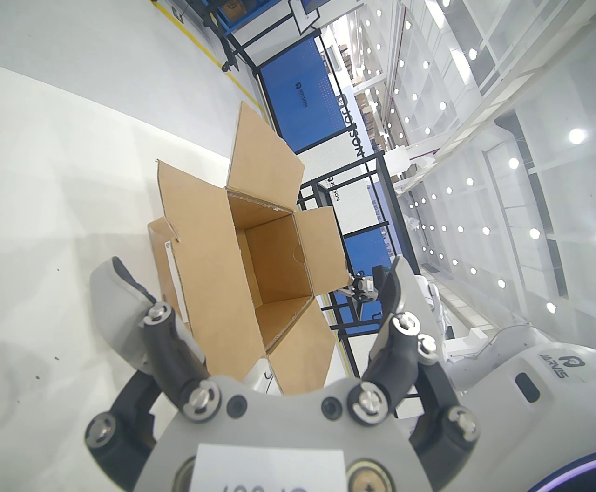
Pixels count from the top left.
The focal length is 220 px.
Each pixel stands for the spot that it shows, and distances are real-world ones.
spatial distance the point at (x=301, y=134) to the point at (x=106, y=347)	339.8 centimeters
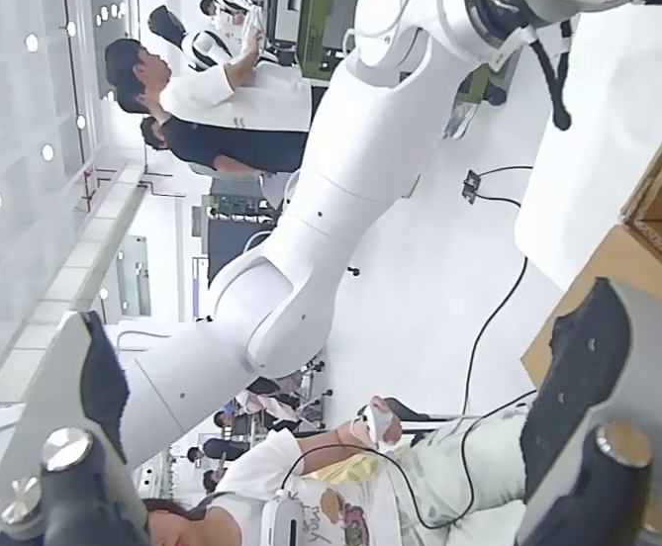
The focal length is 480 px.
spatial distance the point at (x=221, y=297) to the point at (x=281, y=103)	159.8 centimeters
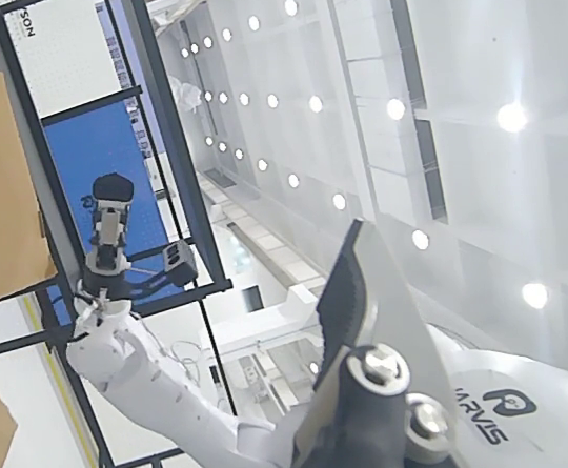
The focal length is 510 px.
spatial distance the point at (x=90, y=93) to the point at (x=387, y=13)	356.9 centimeters
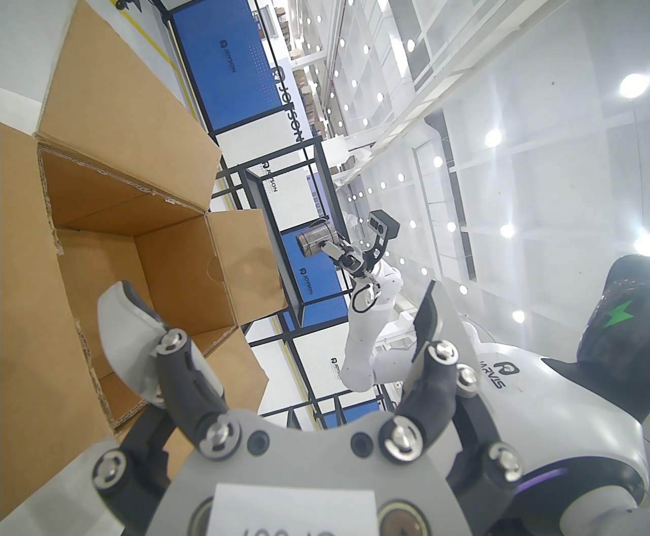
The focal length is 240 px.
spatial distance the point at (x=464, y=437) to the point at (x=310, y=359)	359.0 centimeters
